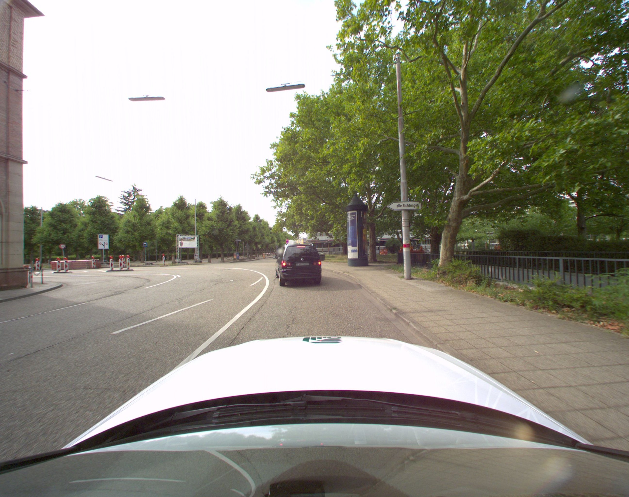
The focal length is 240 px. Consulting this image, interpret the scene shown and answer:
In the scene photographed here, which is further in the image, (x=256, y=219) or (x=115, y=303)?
(x=256, y=219)

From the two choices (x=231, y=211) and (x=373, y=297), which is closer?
(x=373, y=297)

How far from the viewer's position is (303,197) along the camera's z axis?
19834 mm

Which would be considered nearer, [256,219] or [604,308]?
[604,308]

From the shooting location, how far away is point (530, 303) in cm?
482

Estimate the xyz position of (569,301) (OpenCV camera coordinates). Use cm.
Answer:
(447, 96, 421)

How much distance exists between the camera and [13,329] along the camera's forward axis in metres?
4.88

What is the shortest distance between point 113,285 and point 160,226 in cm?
3676

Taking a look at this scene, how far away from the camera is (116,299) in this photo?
8.03m

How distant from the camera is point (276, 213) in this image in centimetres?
3797

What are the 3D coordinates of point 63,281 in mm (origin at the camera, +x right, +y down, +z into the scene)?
(-17076, 2279, 15717)

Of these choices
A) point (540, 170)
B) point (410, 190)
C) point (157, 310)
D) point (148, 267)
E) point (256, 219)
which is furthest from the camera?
point (256, 219)

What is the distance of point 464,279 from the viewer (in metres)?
7.66

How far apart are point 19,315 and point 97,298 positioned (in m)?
2.34

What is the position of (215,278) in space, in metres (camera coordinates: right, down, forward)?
(-5.88, 1.77, 13.42)

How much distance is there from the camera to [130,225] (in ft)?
116

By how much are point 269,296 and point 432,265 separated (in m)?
6.28

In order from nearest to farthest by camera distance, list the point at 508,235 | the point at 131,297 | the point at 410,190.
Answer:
the point at 131,297 → the point at 410,190 → the point at 508,235

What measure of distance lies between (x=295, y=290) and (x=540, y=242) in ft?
42.3

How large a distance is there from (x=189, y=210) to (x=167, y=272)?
73.4ft

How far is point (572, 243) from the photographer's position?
1103cm

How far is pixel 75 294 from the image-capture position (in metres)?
9.79

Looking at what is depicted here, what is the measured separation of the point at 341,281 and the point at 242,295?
4.47m
